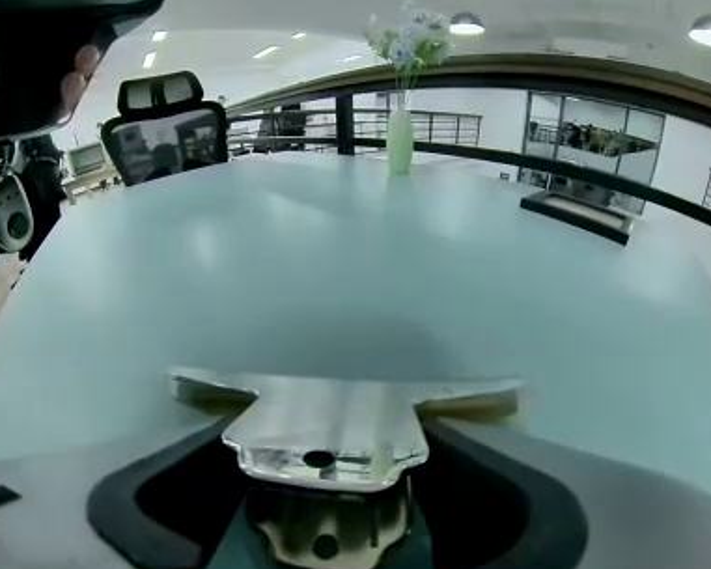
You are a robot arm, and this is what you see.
Question: Work out which of the point at (568, 278) and the point at (269, 333) is closer to the camera.
Answer: The point at (269, 333)

Question: What distance separates the point at (77, 243) from the camera? (in inches)
Answer: About 11.8 in

Question: How much deeper does the point at (418, 96) sit in the image than the point at (458, 256)? (in inches)
Answer: About 181.7 in

Question: What distance is the point at (487, 153) from the camera at? (in inches)
Answer: About 24.7 in

